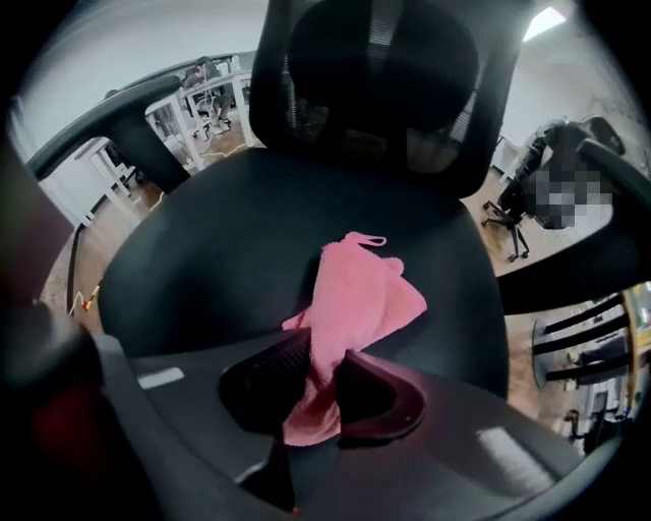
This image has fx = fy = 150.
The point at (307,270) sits 13.4 cm from the camera.
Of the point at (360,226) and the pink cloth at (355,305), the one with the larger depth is the point at (360,226).
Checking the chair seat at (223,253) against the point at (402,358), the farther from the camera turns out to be the chair seat at (223,253).
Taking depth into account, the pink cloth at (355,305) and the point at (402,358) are 5.6 cm apart.
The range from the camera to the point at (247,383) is 4.5 cm.
